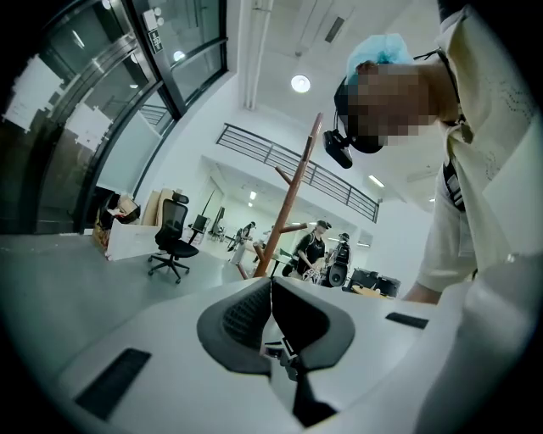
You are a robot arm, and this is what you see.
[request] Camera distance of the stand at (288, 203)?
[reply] Roughly 0.4 m
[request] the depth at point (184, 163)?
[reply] Roughly 2.6 m
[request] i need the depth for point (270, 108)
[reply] Roughly 3.7 m
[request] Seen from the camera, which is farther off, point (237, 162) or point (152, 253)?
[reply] Point (237, 162)
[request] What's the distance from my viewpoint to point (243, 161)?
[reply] Roughly 3.5 m
